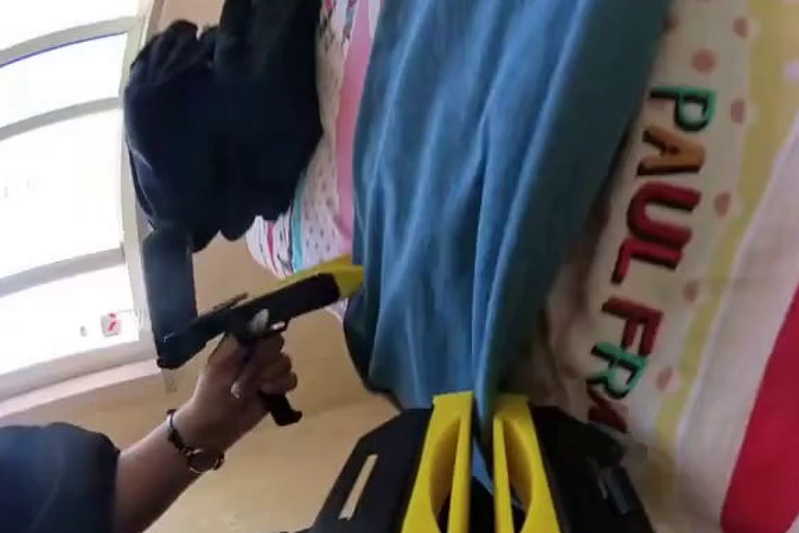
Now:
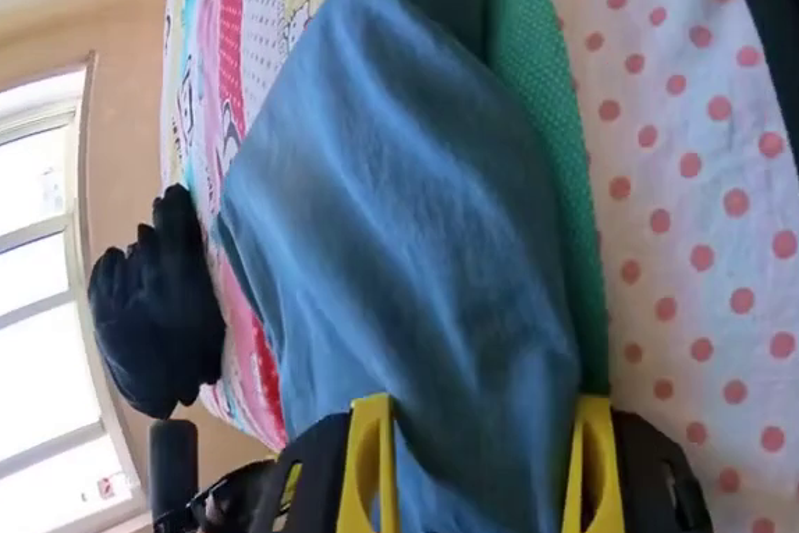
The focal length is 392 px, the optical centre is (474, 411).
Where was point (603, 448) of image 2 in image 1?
moved
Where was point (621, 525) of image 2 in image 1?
moved
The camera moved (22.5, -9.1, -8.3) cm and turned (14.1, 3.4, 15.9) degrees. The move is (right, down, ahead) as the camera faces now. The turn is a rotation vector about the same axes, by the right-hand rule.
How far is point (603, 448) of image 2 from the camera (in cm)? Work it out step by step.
Match in image 1: it moved, so can't triangulate
Estimated depth: about 9.4 cm
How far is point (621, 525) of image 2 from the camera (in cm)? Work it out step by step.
Match in image 1: it moved, so can't triangulate
Estimated depth: about 7.8 cm
